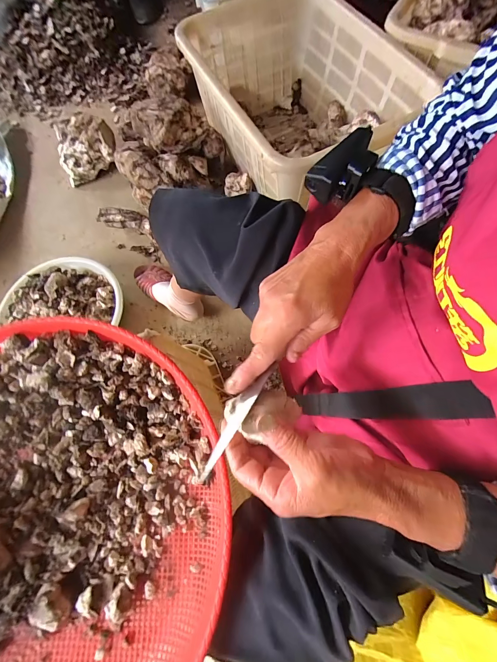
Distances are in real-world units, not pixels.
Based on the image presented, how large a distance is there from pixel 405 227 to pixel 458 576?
286 millimetres

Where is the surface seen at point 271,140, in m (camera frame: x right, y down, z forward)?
(0.080, -0.658, 1.008)

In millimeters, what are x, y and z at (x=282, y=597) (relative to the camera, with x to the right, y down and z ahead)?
(35, 270, 296)

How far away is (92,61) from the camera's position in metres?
1.170

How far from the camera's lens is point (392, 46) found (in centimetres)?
69.5

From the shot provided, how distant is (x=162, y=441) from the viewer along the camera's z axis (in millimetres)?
399

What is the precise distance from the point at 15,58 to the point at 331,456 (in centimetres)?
174.4

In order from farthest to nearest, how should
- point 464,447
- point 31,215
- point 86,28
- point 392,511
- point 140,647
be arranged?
point 86,28
point 31,215
point 140,647
point 464,447
point 392,511

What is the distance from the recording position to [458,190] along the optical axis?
27.6cm

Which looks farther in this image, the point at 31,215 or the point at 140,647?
the point at 31,215

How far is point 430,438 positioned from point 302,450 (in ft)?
0.452

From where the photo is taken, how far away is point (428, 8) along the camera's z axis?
785 millimetres

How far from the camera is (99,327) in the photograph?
16.35 inches

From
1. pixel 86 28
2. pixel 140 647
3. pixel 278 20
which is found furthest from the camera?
pixel 86 28

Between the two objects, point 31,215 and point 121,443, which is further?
point 31,215

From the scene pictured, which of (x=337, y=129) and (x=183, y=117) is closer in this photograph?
(x=183, y=117)

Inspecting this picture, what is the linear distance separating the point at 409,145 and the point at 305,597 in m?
0.452

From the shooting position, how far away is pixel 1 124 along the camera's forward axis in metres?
1.116

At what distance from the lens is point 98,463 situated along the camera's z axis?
41.1 centimetres

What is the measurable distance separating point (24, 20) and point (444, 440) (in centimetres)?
188.7

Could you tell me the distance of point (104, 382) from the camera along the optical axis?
0.419 metres

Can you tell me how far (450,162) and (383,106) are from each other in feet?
2.327

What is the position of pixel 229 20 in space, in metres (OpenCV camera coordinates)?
(-0.053, -0.878, 0.824)
